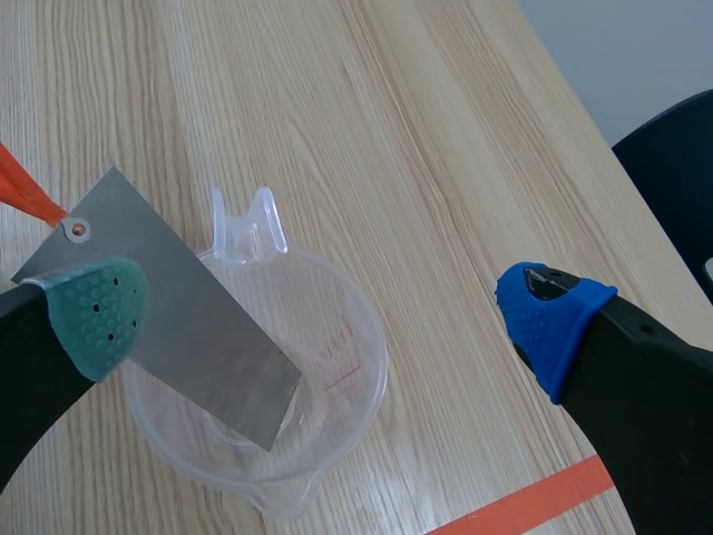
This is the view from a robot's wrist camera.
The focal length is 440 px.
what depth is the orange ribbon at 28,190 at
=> 11.1 centimetres
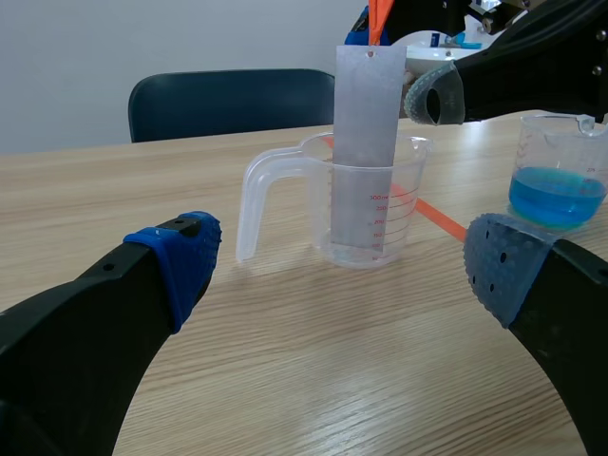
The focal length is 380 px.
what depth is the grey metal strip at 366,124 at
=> 23.5 centimetres
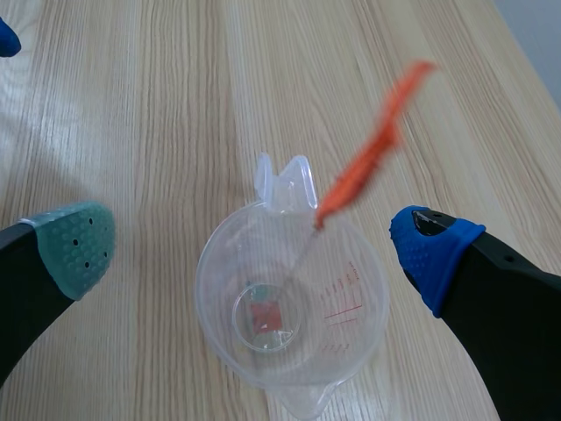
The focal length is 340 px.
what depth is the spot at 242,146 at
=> 29.4 centimetres
